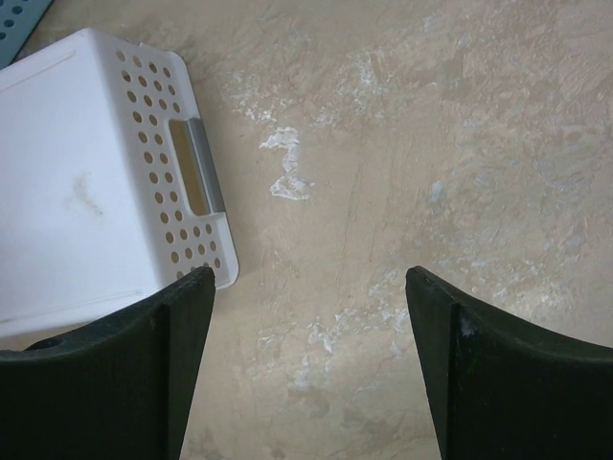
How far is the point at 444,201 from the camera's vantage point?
271 mm

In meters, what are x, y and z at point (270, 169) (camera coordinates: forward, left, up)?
(0.306, 0.034, 0.053)

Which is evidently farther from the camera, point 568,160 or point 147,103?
point 147,103

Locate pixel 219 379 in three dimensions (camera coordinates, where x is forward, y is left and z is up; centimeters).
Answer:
(34.6, 8.6, -13.4)

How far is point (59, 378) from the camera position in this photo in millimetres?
60

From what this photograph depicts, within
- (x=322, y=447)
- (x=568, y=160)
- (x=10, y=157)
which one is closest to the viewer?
(x=568, y=160)

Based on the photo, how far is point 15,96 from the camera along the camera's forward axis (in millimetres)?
260

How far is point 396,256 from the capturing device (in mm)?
286

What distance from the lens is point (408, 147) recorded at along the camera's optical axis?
0.898 ft

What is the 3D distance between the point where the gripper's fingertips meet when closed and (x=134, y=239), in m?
0.154

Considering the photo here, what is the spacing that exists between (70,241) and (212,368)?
16.5cm

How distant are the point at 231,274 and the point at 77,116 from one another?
0.162 m

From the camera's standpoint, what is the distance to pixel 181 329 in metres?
0.113

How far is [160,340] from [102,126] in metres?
0.202

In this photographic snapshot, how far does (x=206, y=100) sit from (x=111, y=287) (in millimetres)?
167

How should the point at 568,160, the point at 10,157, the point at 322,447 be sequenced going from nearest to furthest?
the point at 568,160, the point at 10,157, the point at 322,447

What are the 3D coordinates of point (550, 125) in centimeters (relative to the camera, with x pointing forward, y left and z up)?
(24.7, -15.7, 7.3)

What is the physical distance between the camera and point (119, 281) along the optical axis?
10.09 inches

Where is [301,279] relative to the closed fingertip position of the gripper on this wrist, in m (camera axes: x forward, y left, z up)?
(0.161, 0.008, -0.021)

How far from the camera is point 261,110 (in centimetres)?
30.1

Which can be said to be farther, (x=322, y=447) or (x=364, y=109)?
(x=322, y=447)

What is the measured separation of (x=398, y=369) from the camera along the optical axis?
0.975ft

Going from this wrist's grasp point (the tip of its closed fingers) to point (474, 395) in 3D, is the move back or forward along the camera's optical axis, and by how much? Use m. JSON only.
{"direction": "back", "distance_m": 0.062}

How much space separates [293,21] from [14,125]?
21.5 cm

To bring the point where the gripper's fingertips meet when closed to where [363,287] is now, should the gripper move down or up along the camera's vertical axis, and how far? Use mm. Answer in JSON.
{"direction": "down", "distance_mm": 25}

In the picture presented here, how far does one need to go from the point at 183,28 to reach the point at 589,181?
0.328m
